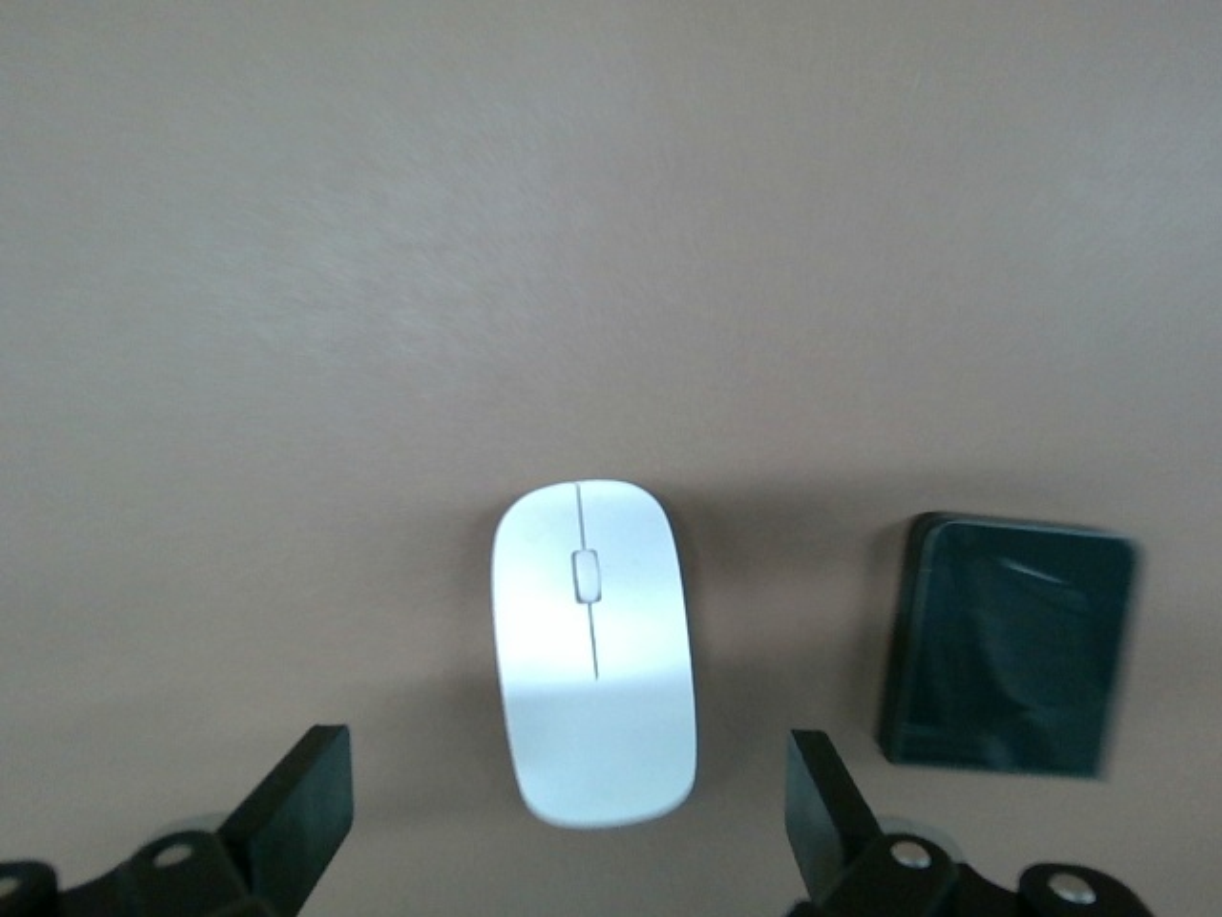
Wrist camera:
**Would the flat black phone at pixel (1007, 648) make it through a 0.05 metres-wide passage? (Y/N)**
N

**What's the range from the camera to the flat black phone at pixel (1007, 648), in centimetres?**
21.5 centimetres

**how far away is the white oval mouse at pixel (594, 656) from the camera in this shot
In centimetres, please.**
20.7 centimetres

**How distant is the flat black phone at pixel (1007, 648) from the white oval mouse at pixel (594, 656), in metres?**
0.121 metres

